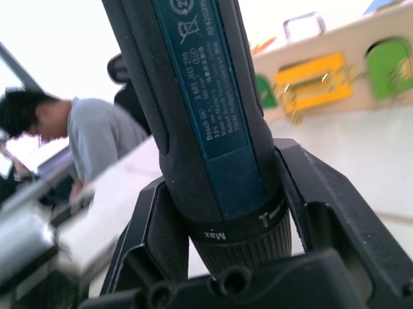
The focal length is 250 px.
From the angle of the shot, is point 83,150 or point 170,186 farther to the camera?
point 83,150

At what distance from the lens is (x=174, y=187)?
7.4 cm

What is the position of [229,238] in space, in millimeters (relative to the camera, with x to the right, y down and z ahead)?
(7, 26, 75)

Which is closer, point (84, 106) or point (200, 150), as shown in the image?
point (200, 150)

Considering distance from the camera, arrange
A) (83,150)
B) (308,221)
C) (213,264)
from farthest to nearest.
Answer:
(83,150) → (213,264) → (308,221)

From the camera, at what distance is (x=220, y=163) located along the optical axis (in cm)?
6.7

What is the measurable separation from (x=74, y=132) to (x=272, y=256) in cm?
101.0

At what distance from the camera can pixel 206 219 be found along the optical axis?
7.4 cm

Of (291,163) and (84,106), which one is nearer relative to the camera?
(291,163)

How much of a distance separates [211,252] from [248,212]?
19mm

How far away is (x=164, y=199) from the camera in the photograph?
0.08 m

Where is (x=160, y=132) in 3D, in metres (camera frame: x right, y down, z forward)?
(-0.012, -0.005, 0.067)

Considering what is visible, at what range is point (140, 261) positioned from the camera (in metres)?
0.06

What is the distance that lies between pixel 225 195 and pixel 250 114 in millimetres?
23

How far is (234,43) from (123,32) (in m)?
0.03

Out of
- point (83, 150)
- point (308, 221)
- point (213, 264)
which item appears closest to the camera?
point (308, 221)

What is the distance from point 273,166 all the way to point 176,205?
31 mm

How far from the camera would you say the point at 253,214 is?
0.240 feet

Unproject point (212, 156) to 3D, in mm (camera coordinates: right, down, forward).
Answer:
(2, 1, 66)

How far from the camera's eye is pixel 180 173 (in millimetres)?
70

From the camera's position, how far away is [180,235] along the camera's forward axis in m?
0.08

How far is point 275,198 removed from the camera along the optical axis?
0.246 feet

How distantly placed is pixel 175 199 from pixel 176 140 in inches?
0.79
